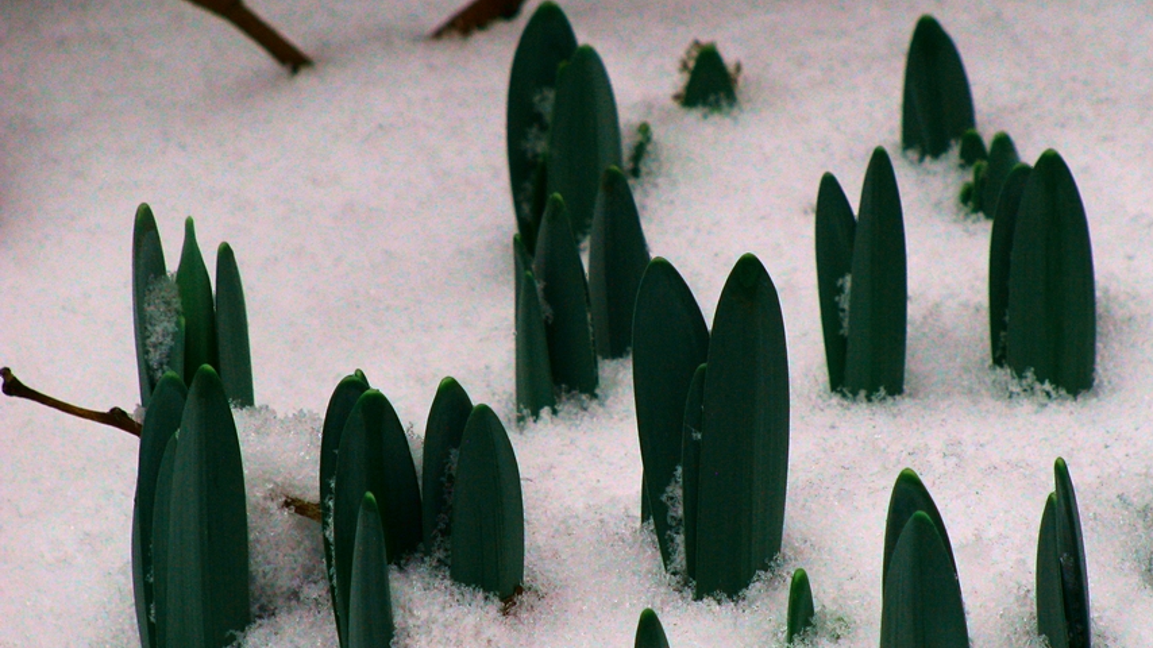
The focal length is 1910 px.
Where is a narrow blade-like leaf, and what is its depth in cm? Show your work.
Position in the image: (743, 435)
Edge pixels: (732, 594), (754, 257)
Size in pixels = sqrt((754 - 732)**2 + (594 - 257)**2) = 338 px
Physical size ~ 7.0 cm
Distance = focal length * physical size / size in pixels = 1910 * 7.0 / 338 = 39.6 cm
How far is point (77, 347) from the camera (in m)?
0.517
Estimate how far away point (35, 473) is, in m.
0.472
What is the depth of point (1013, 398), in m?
0.473
